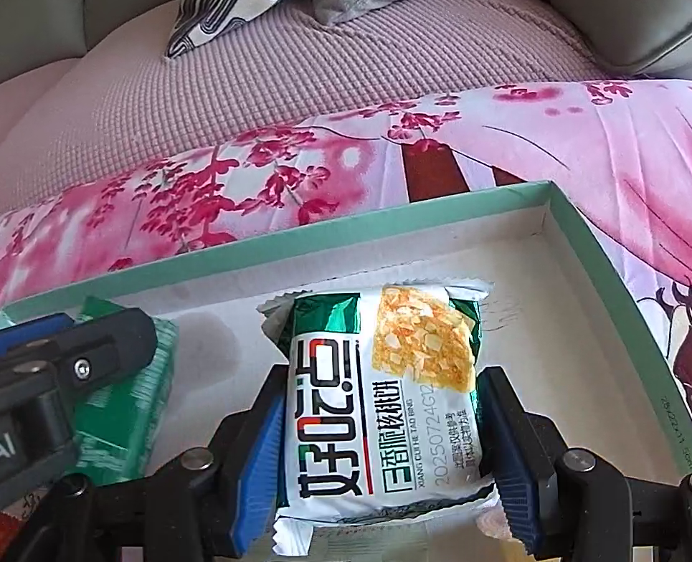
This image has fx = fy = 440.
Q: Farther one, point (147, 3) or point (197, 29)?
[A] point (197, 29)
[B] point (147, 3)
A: [B]
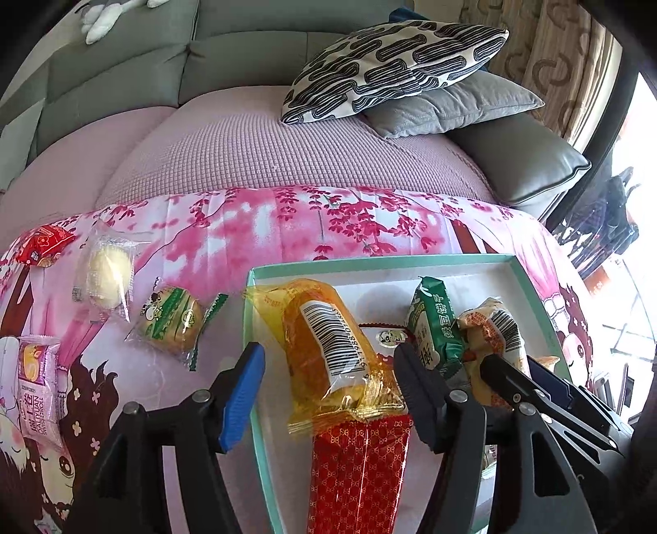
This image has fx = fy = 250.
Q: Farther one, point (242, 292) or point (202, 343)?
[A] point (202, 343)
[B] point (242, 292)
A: [B]
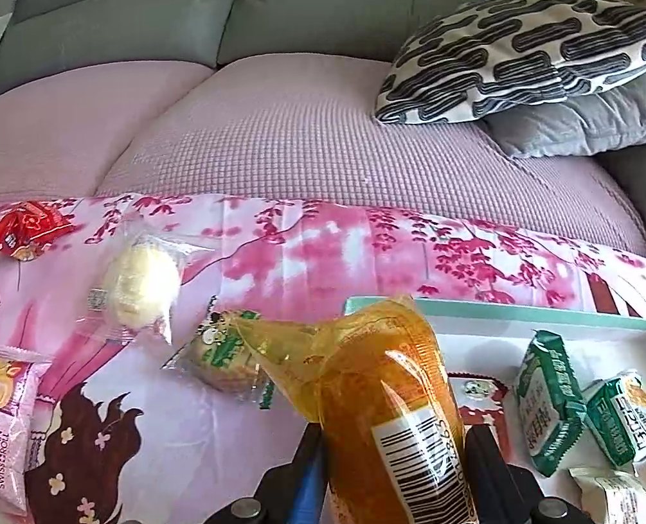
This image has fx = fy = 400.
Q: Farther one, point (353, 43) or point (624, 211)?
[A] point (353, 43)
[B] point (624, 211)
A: [A]
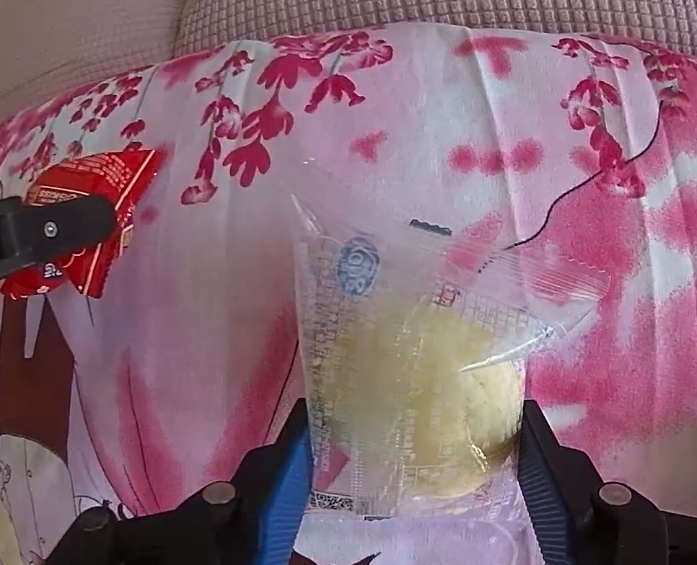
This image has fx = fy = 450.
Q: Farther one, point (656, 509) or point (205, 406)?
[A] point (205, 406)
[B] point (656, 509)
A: [A]
